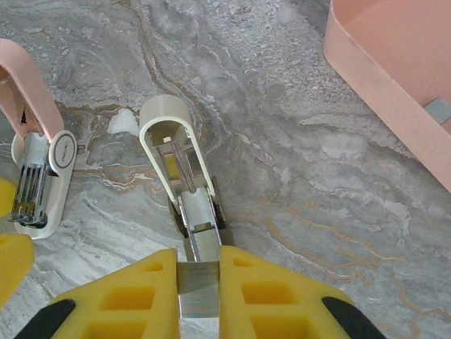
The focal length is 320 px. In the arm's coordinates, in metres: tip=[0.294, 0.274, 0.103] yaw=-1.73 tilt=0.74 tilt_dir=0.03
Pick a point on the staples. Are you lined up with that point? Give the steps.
Staples: pixel (198, 299)
Going straight down, the gripper lands at: (199, 264)
Gap right in the image ≈ -0.001 m
Gap up in the image ≈ -0.010 m
Image right, in the arm's axes = (cos(yaw), sin(yaw)) = (cos(-1.73), sin(-1.73)) = (-0.159, -0.987)
Image up, in the arm's axes = (-sin(yaw), cos(yaw)) = (0.987, -0.159)
Move = gap right · image right + gap up · image up = -0.001 · (-0.159, -0.987) + (-0.010) · (0.987, -0.159) = (-0.010, 0.003) m
Target = tip + move = (0.294, 0.274) + (-0.010, 0.003) = (0.284, 0.277) m
Distance to move = √((-0.010)² + 0.003²) = 0.010 m
Lined up (within 0.02 m)? 0.010 < 0.02, so yes
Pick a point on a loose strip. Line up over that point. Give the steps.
Loose strip: pixel (436, 109)
Going straight down, the gripper lands at: (199, 264)
Gap right in the image ≈ 0.121 m
Gap up in the image ≈ 0.073 m
Image right, in the arm's axes = (cos(yaw), sin(yaw)) = (cos(-1.73), sin(-1.73)) = (-0.159, -0.987)
Image up, in the arm's axes = (-sin(yaw), cos(yaw)) = (0.987, -0.159)
Move = gap right · image right + gap up · image up = 0.121 · (-0.159, -0.987) + 0.073 · (0.987, -0.159) = (0.053, -0.131) m
Target = tip + move = (0.294, 0.274) + (0.053, -0.131) = (0.347, 0.143) m
Distance to move = √(0.053² + (-0.131)²) = 0.141 m
Lined up already (within 0.02 m)? 0.141 ≥ 0.02, so no
